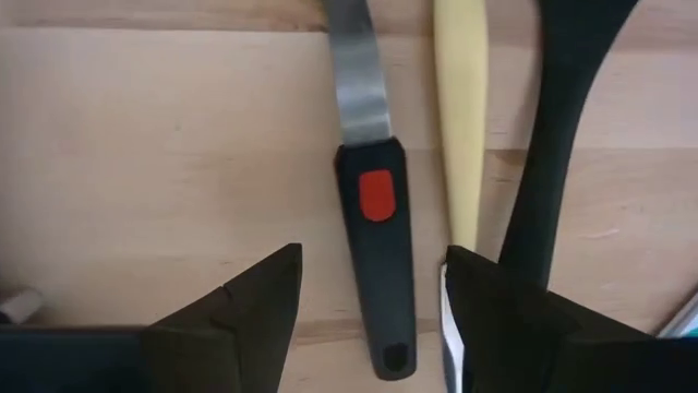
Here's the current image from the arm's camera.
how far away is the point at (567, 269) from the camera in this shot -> 18.1 cm
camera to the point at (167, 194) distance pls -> 15.1 cm
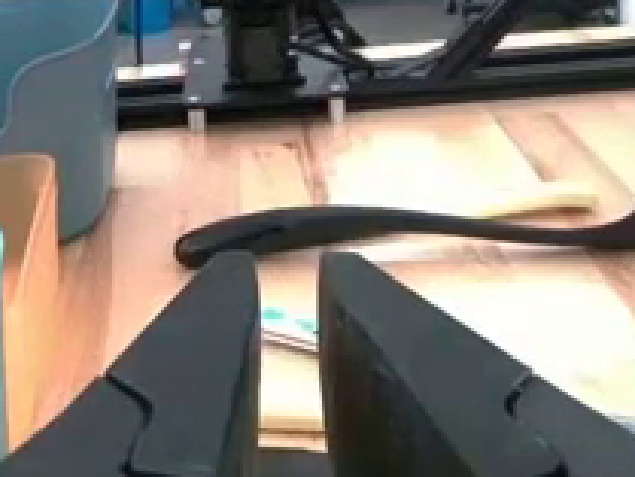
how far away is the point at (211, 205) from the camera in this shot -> 61.8 cm
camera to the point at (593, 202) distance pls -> 58.7 cm
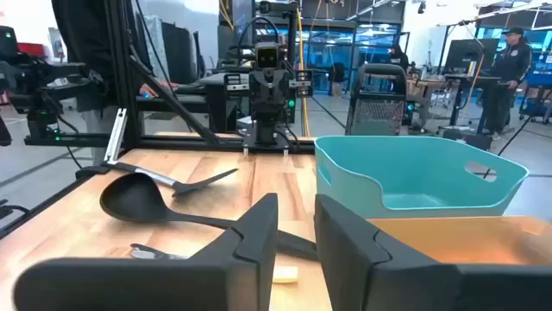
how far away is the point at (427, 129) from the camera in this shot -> 485.4 cm
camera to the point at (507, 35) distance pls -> 383.6 cm
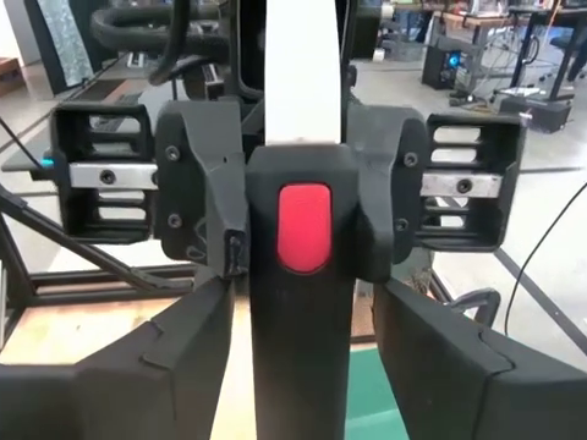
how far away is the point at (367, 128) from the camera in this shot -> 13.6 cm
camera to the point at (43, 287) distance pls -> 69.7 cm
